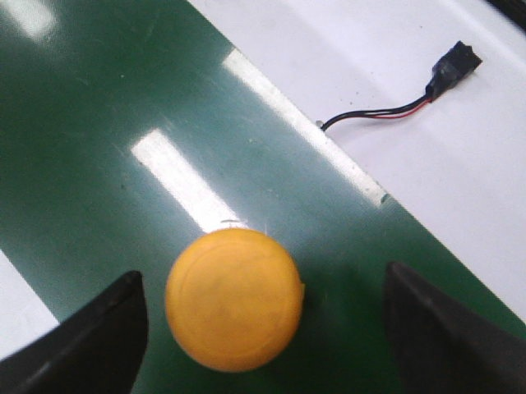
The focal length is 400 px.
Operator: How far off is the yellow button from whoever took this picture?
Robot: 0.114m
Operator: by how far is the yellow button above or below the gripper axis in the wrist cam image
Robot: Up: 0.004m
